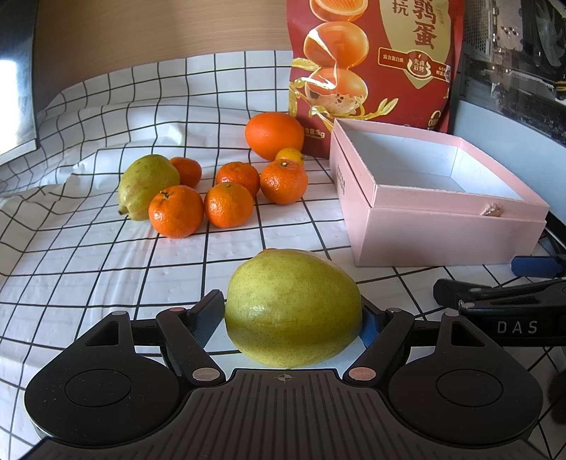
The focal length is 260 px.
how far between the surface at <69, 188> and the surface at <348, 323> -> 39.2 centimetres.
Please determine whether the surface at <209, 161> is closer to the camera than the surface at <348, 323>. (Y/N) -> N.
Judging by depth only, is the surface at <191, 30> nearer to the viewer than the surface at <371, 326>? (Y/N) -> N.
Need depth of the surface at <378, 161> from the camera. -> 32.9 centimetres.
Distance of the surface at <436, 99> from the lens? -> 28.9 centimetres.
Does the surface at <69, 188> fall at a range of less than 13 centimetres from the camera? (Y/N) -> N.
